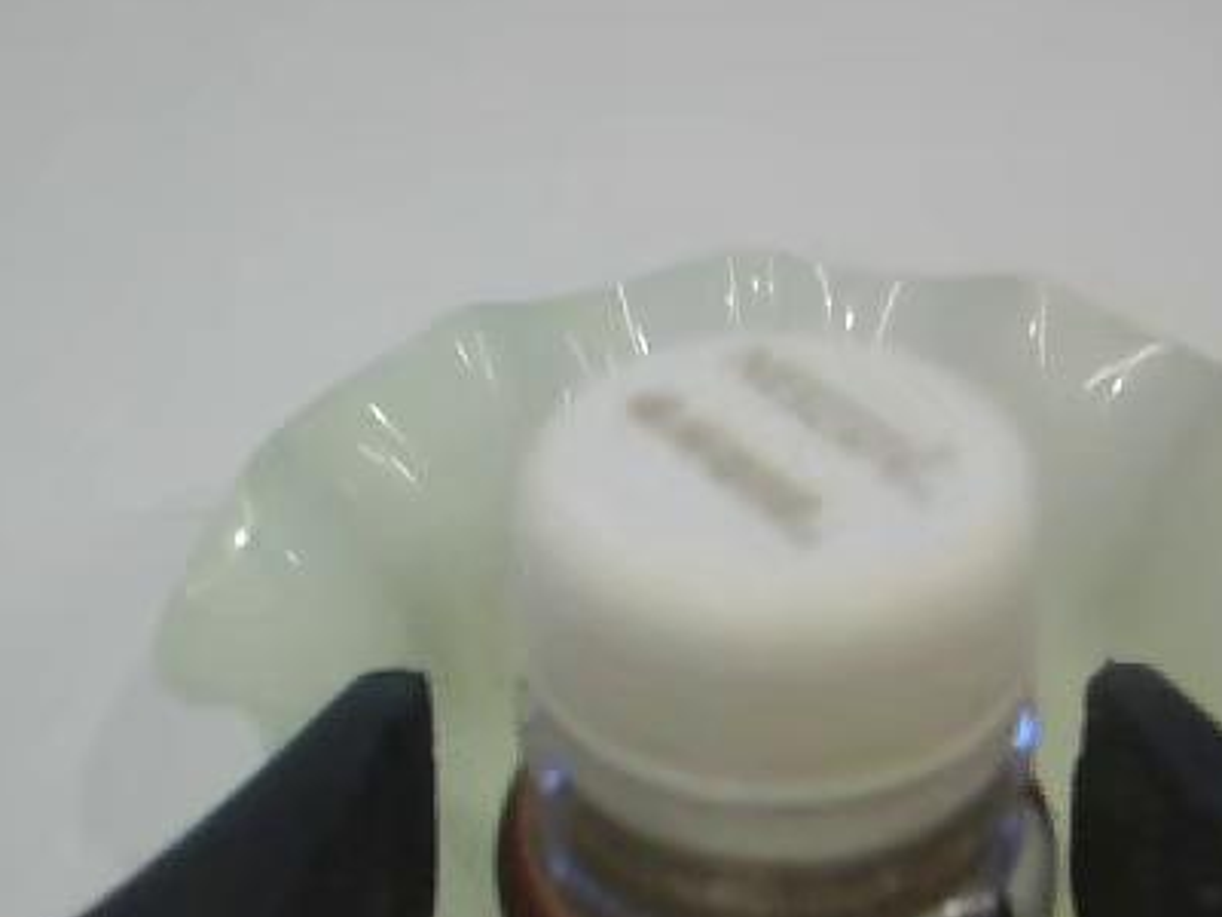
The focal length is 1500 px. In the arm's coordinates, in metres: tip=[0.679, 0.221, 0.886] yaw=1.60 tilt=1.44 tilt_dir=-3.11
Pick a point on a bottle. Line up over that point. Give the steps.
Bottle: at (780, 848)
Going straight down, the gripper lands at: (752, 774)
Gap right in the picture ≈ 0.000 m
Gap up in the picture ≈ -0.030 m
Picture right, in the arm's axes = (cos(yaw), sin(yaw)) = (cos(1.60), sin(1.60)) = (-0.029, 1.000)
Picture up, in the arm's axes = (-sin(yaw), cos(yaw)) = (-1.000, -0.029)
Move = gap right × picture right + gap up × picture up = 0.000 × (-0.029, 1.000) + (-0.030) × (-1.000, -0.029) = (0.030, 0.001) m
New position = tip + move = (0.679, 0.221) + (0.030, 0.001) = (0.709, 0.222) m
Length of the move = √(0.030² + 0.001²) = 0.030 m
Lined up before moving (within 0.02 m)? 0.030 ≥ 0.02, so no
